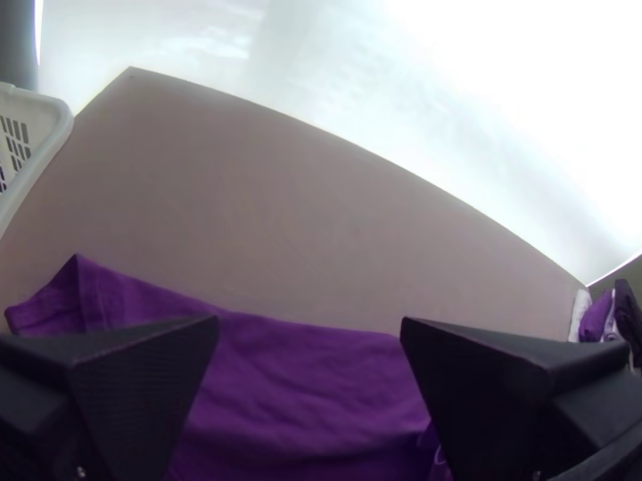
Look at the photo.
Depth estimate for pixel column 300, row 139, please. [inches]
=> 15.0 in
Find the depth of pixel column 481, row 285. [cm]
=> 39.7 cm
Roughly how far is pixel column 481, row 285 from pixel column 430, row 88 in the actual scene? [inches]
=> 12.9 in
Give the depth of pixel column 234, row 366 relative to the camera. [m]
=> 0.197 m
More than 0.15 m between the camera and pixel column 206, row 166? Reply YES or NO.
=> YES
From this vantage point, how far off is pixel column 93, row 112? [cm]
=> 26.4 cm
